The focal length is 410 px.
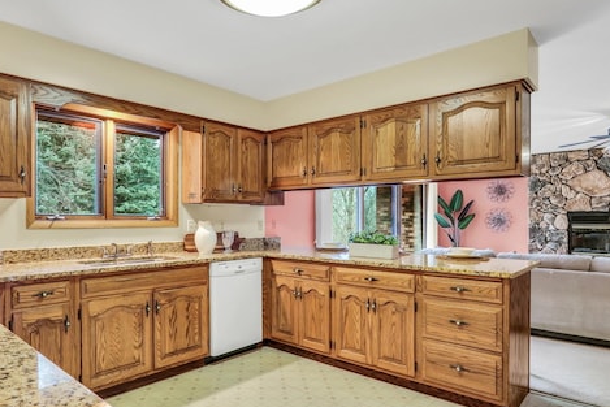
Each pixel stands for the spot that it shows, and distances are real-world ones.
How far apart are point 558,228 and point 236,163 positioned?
6.61 metres

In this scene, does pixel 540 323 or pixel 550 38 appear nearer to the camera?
pixel 550 38

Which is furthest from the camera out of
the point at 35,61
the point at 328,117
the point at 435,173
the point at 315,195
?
the point at 315,195

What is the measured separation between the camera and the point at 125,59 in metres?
3.05

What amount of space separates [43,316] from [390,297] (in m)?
2.19

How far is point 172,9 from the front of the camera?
7.73 feet

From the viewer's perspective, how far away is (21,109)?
2457mm

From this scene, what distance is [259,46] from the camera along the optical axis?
2.92 m

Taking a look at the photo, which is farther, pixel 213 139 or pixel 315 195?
pixel 315 195

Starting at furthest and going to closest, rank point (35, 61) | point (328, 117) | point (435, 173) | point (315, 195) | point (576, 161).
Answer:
point (576, 161) > point (315, 195) > point (328, 117) > point (435, 173) > point (35, 61)

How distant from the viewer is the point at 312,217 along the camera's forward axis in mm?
4943

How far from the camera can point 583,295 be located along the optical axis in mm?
3832

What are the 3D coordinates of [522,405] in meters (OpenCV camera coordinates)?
(1.33, 1.24, 2.65)

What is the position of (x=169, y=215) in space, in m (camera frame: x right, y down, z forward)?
(-1.22, 0.11, 3.59)

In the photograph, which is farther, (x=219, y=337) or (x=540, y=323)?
(x=540, y=323)

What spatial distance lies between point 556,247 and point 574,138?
214 centimetres

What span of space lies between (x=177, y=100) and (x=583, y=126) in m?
5.42

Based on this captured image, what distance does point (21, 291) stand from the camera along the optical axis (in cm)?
216

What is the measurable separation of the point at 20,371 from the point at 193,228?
2.88m

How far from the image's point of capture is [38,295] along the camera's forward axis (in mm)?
2222

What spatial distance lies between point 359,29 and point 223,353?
102 inches

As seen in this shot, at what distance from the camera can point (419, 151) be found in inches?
125

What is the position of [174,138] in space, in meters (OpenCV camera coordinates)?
(-1.19, -0.59, 3.64)
